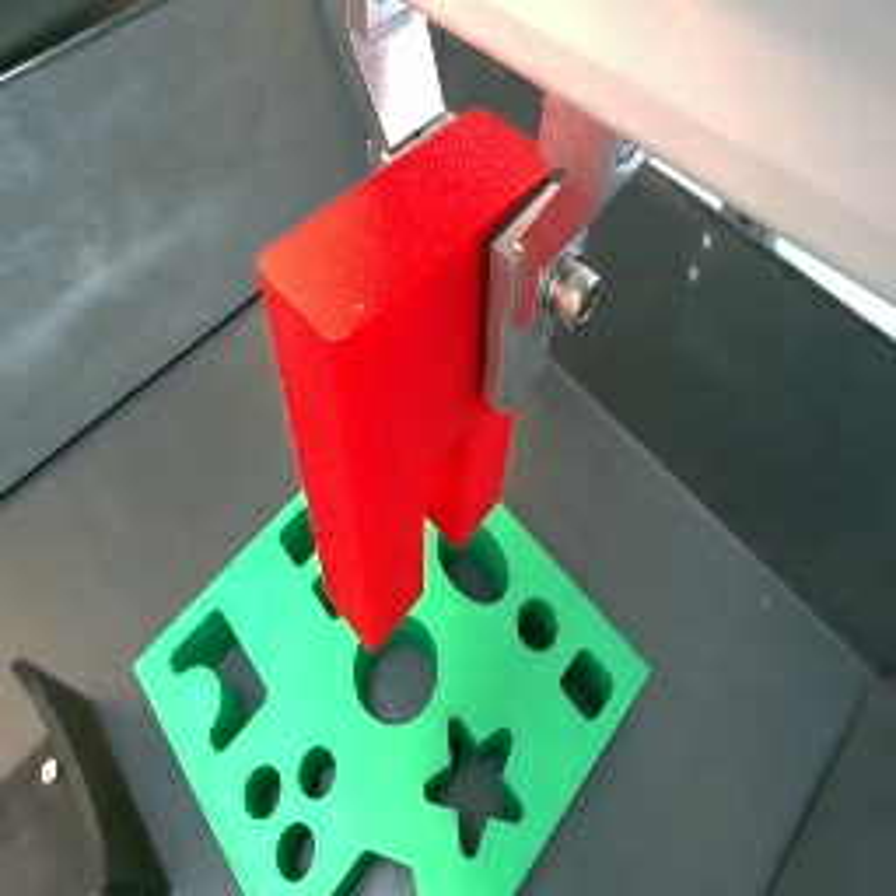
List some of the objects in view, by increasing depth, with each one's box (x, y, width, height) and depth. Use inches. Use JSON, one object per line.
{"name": "black plastic bracket", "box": [0, 658, 172, 238], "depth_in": 13.7}
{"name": "green shape sorter board", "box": [136, 497, 512, 399], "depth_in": 14.0}

